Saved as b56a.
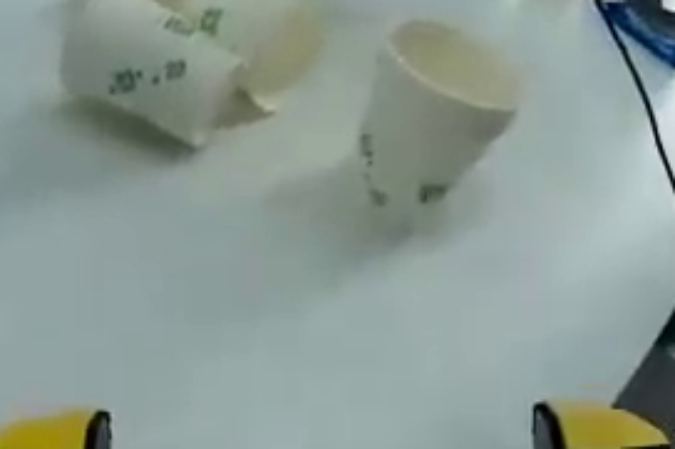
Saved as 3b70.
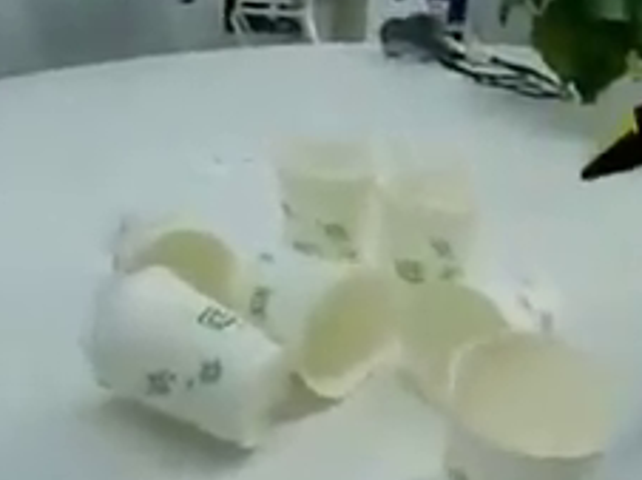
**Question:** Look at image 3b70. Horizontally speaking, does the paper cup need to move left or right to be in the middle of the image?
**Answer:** Right

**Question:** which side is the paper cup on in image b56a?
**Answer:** Right

